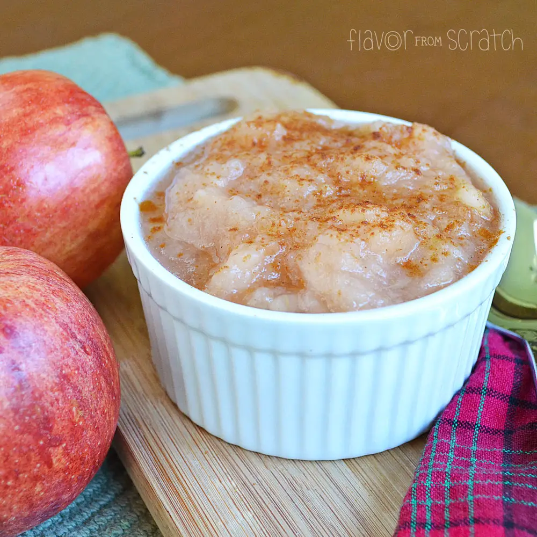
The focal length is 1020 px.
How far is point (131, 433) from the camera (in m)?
0.255
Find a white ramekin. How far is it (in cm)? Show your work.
Position in the image: (311, 351)
Edges: (150, 332), (475, 356)
Apparent span = √((475 - 150)² + (356 - 332)²) = 326 px
Physical span ≈ 7.7 cm
Distance = focal length · physical span / apparent span = 1020 · 7.7 / 326 = 24.1 cm
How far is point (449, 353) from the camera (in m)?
0.241
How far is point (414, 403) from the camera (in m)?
0.245
